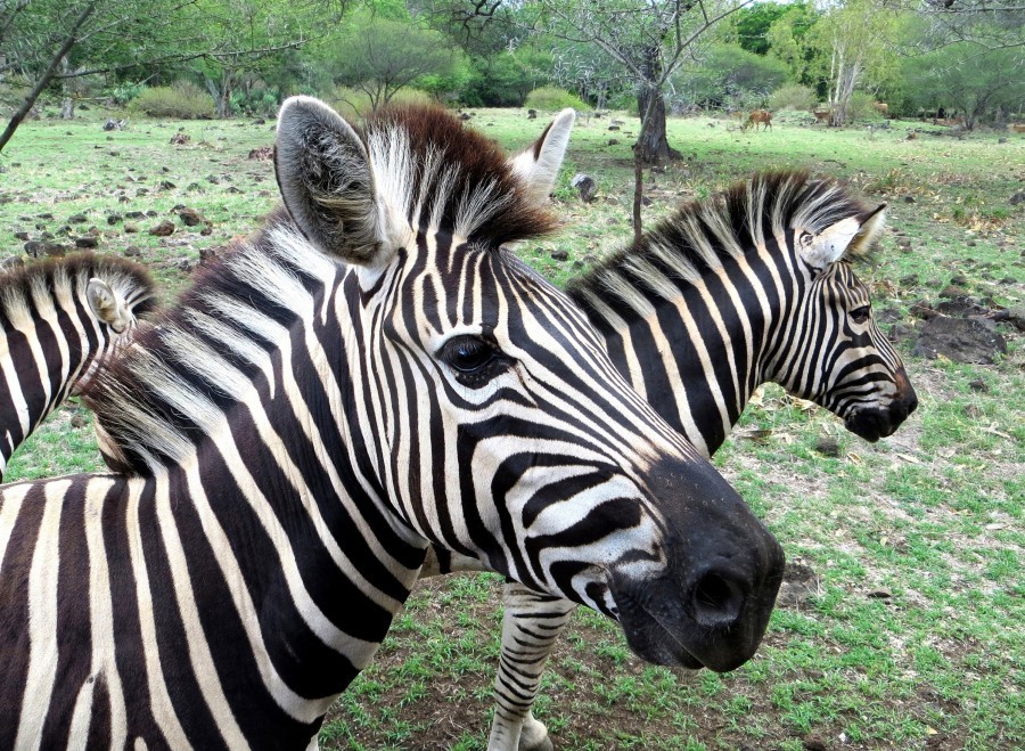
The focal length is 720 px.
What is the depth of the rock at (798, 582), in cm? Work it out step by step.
Edges: (794, 561), (794, 607)
Real span: about 31.7 cm
Apparent span = 607 - 561 = 46 px
Depth = focal length * real span / apparent span = 720 * 31.7 / 46 = 496.2 cm
